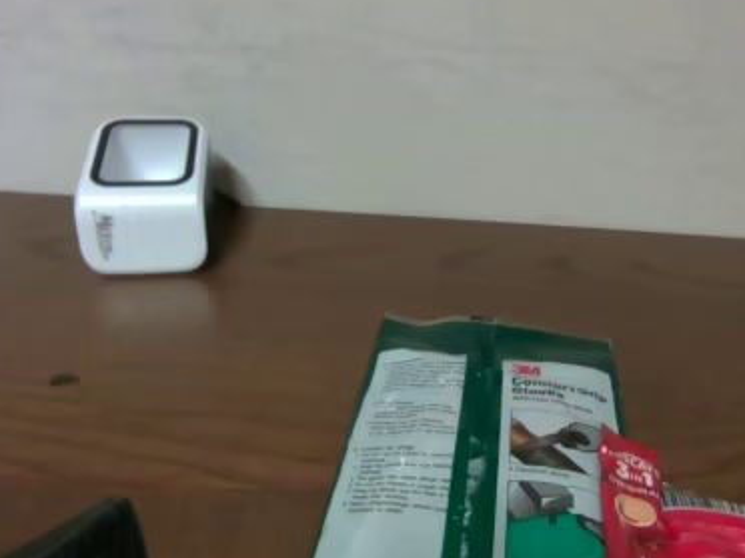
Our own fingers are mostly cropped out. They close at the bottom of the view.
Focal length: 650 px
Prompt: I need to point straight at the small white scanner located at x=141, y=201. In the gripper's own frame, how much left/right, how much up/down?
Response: 22.6 cm left, 4.7 cm down.

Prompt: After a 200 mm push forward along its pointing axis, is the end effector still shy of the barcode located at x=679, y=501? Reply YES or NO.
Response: NO.

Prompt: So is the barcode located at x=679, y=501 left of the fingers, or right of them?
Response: Right.

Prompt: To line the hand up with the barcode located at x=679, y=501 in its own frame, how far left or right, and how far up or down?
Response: 9.6 cm right, 12.2 cm down.

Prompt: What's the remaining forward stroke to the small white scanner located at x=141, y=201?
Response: About 37.3 cm.

